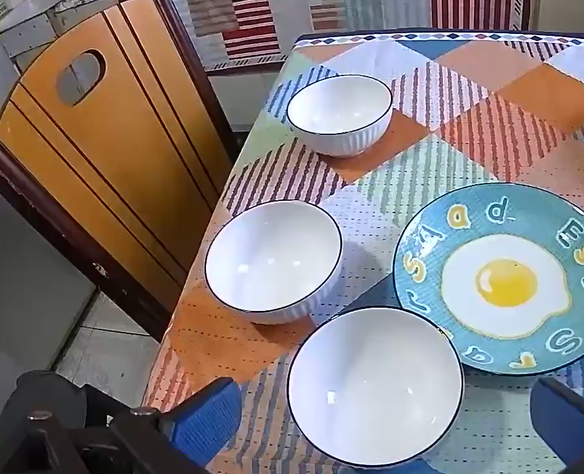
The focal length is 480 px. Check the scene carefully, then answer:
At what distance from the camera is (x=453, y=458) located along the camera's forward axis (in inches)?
11.93

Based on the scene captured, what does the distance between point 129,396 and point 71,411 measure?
20.76 inches

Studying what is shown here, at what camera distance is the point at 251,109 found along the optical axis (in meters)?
1.784

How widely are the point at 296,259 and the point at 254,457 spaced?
180mm

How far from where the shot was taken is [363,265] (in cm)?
43.8

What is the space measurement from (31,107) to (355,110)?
399mm

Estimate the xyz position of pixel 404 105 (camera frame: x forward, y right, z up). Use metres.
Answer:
(0.583, 0.139, 0.170)

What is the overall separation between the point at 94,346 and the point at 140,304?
946 millimetres

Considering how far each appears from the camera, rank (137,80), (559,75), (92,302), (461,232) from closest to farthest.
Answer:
1. (461,232)
2. (559,75)
3. (137,80)
4. (92,302)

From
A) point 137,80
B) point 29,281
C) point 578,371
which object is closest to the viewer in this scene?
point 578,371

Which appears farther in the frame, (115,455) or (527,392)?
(527,392)

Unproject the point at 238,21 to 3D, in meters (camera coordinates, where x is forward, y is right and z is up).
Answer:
(1.502, -0.203, 0.728)

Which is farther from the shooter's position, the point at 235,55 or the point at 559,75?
the point at 235,55

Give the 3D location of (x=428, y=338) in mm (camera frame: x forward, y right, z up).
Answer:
(319, 94, -71)

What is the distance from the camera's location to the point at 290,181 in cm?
53.8

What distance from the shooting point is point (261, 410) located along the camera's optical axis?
368mm

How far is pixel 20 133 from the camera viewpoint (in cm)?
48.8

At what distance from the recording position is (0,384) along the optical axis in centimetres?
106.8

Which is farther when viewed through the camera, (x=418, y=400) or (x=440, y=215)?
(x=440, y=215)

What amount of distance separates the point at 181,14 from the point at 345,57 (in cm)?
106.8

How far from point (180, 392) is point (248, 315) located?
10.0 centimetres

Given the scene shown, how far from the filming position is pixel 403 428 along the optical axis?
0.314 m

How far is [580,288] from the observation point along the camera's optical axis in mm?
352
